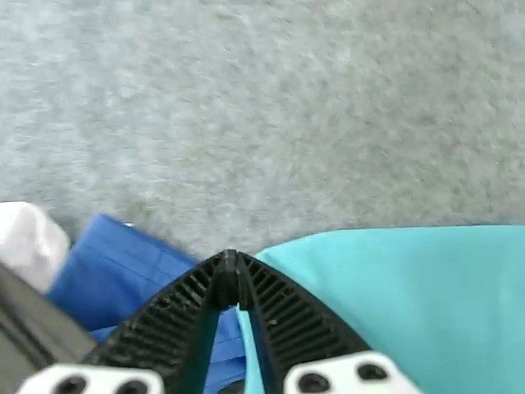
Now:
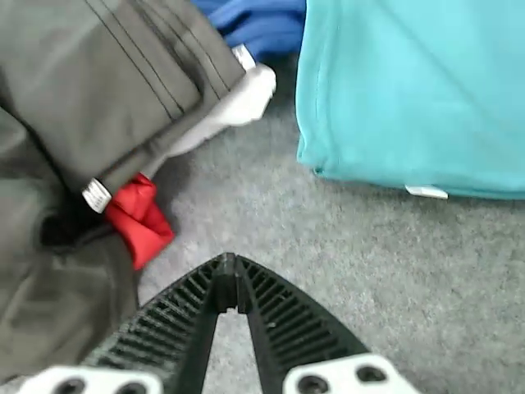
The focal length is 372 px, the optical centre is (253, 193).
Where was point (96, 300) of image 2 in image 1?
out of view
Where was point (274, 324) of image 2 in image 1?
on the gripper
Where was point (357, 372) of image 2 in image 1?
on the gripper
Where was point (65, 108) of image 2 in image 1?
out of view
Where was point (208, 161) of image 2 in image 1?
out of view
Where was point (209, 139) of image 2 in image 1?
out of view
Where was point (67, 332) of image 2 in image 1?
out of view
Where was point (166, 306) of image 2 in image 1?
on the gripper
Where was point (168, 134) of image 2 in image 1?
out of view
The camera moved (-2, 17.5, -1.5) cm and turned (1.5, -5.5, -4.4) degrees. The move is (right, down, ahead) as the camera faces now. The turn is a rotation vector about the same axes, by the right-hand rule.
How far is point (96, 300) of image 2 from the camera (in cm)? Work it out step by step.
Same point in image 1: out of view, so can't triangulate
Depth by eye: about 20.5 cm
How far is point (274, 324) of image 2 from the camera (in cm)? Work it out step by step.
Same point in image 1: it moves with the camera, so can't triangulate
Depth by eye: about 9.2 cm
